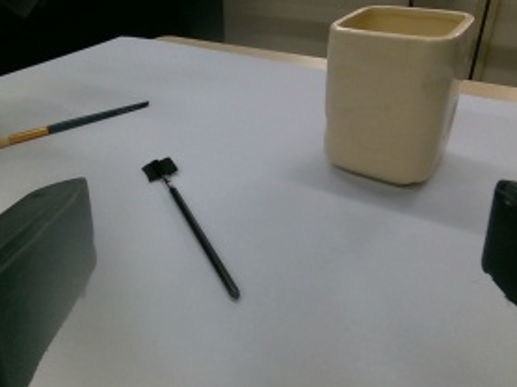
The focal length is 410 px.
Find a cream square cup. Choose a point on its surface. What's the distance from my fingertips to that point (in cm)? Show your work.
Where the fingertips would meet: at (282, 188), depth ≈ 11.2 cm
Cream square cup: at (397, 90), depth ≈ 25.6 cm
Forward = object depth - fingertip depth = 25.6 - 11.2 = 14.4 cm
Right of the fingertips ≈ 8.4 cm
Down from the fingertips ≈ -5.4 cm
Total distance = √(forward² + right² + down²) = √(14.4² + 8.4² + (-5.4)²) = 17.5 cm
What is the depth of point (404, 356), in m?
0.187
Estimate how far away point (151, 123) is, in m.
0.413
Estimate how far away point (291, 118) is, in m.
0.406
